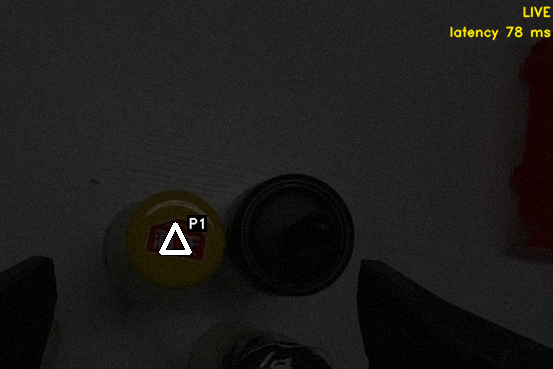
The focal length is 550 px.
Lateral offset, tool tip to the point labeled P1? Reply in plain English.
0.010 metres left or so.
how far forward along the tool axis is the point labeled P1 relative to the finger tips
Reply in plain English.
0.024 metres from the fingertips.
